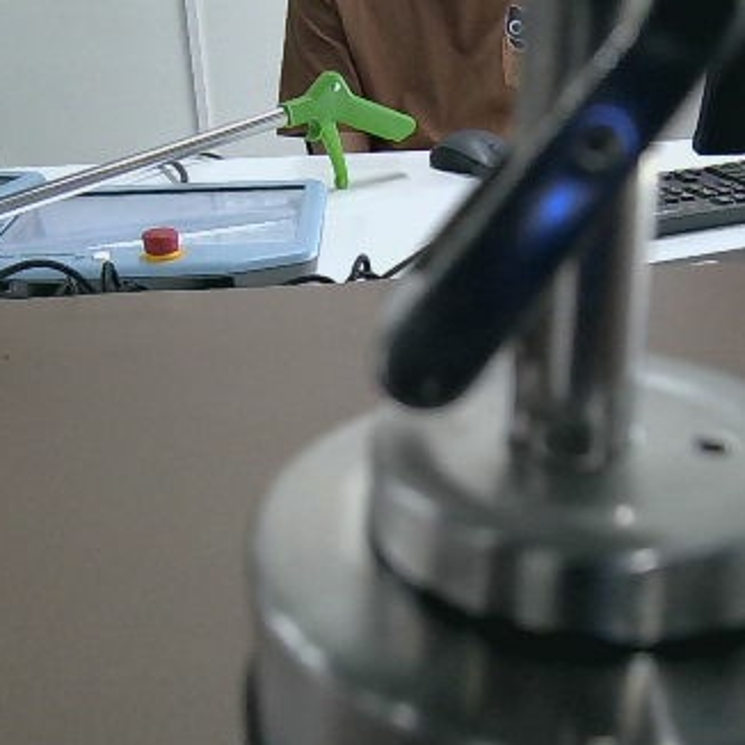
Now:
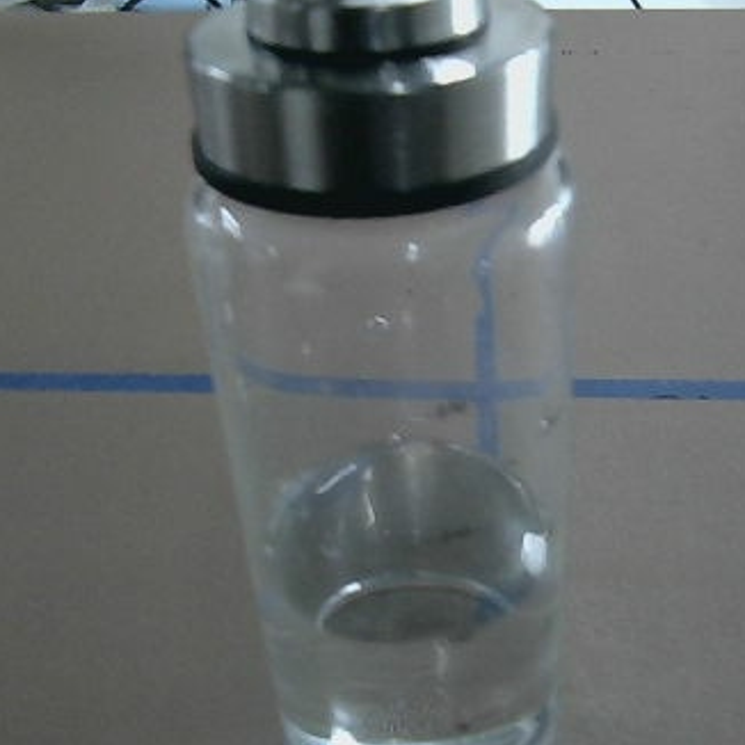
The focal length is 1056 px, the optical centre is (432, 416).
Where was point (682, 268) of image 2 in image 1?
hidden
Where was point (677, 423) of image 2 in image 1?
out of view
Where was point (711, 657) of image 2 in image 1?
out of view
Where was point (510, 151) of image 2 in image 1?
moved
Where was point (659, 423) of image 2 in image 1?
out of view
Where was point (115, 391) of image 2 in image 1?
out of view
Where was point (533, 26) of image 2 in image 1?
moved
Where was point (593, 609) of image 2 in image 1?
out of view
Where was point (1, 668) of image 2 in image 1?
out of view
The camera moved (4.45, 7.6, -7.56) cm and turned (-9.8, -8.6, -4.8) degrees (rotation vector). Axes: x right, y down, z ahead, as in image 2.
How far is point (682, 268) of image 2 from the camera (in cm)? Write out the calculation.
Match in image 1: hidden, so can't triangulate
Depth ≈ 41.6 cm
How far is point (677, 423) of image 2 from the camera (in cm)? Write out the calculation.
Match in image 1: out of view, so can't triangulate
Depth ≈ 33.9 cm
